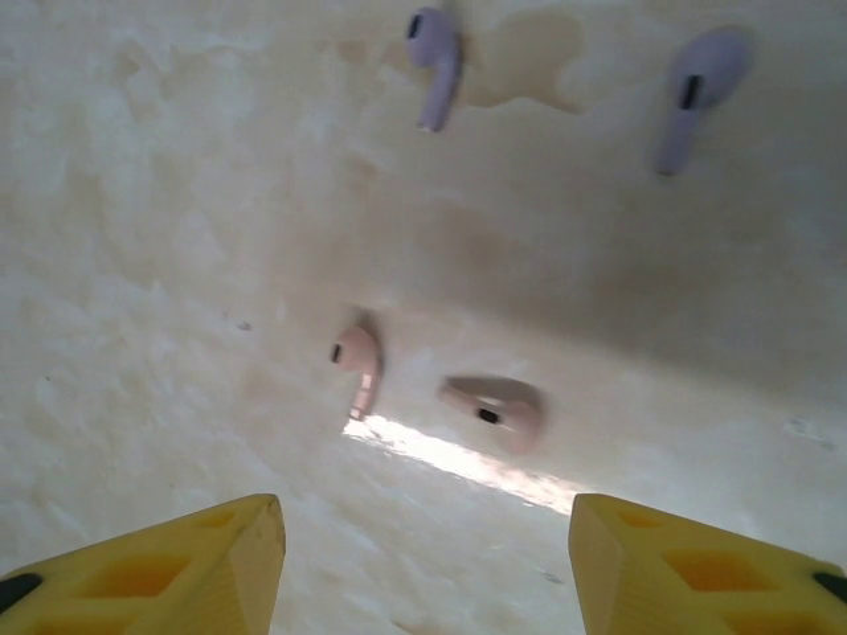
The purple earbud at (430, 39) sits 12.5 cm from the gripper's fingertips.
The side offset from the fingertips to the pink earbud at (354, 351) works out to 2.3 cm left.
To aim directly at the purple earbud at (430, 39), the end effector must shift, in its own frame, up.
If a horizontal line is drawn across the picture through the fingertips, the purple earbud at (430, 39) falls above it.
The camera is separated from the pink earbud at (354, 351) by 16.7 cm.
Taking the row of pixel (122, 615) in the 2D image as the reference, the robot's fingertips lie above it.
